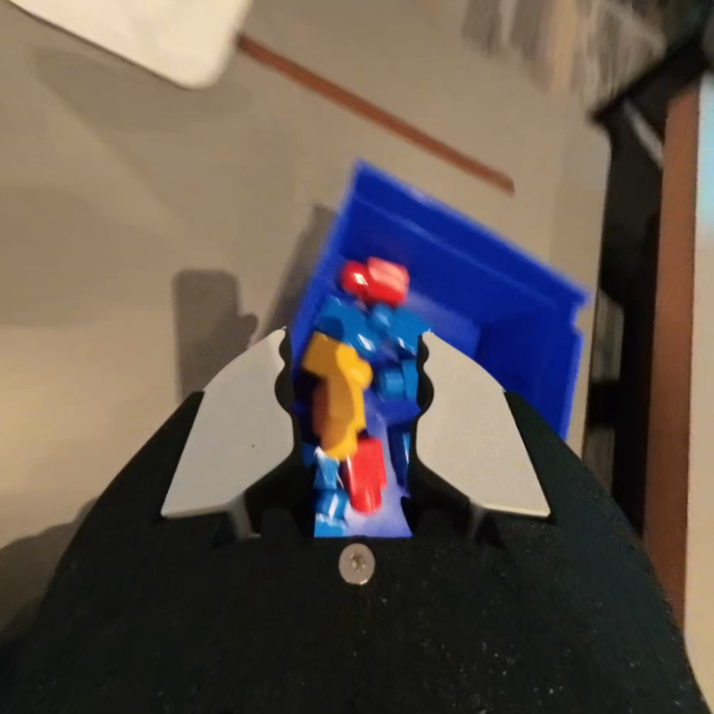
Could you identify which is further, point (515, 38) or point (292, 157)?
point (515, 38)

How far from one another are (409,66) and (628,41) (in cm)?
245.9

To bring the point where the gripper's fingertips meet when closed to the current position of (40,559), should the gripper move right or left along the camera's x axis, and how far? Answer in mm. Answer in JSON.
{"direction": "left", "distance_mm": 215}

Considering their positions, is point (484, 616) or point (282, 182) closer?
point (484, 616)

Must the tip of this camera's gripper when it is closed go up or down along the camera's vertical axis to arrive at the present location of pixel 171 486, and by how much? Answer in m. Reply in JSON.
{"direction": "down", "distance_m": 0.038}

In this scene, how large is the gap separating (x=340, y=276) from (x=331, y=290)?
1.6cm

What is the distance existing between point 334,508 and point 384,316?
0.533ft

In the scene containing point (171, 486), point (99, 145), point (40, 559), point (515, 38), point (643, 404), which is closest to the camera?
point (171, 486)

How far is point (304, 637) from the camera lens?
0.041m

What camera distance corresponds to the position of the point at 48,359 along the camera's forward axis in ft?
0.723

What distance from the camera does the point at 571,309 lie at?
252 mm

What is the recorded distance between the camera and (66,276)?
9.05 inches

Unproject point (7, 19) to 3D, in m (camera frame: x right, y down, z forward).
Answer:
(-0.278, -0.270, 0.239)

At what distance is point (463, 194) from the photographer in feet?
1.159

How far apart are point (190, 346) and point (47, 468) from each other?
0.125 meters

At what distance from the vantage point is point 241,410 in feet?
0.274

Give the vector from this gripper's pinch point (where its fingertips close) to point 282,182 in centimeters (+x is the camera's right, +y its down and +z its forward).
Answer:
(-7.2, -15.9, 14.7)

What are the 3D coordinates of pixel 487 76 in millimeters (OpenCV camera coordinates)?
(169, -364, 389)

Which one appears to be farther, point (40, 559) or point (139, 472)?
point (40, 559)

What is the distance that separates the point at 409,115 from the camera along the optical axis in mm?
344

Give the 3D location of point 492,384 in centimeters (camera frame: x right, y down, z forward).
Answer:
(4.2, 0.9, 9.4)

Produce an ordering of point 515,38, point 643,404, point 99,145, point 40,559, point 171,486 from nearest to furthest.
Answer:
point 171,486, point 40,559, point 99,145, point 643,404, point 515,38

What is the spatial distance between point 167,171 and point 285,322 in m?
0.163

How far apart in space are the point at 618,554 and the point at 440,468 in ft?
0.107

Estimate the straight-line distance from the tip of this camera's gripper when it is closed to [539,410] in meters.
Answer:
0.184

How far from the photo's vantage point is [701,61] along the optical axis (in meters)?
0.507

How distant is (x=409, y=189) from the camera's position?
207mm
